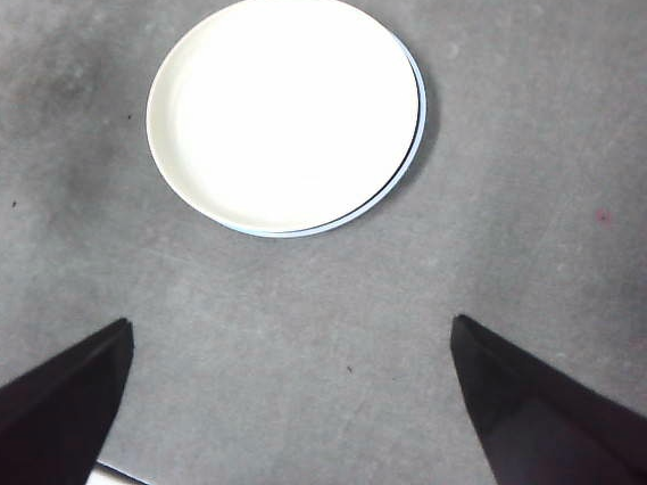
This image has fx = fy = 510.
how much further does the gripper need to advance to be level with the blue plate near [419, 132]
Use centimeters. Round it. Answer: 25 cm
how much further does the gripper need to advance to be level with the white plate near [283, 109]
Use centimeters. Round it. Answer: 31 cm
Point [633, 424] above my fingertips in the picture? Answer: No
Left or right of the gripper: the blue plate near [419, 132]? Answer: Right
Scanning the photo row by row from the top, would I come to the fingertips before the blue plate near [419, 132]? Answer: No
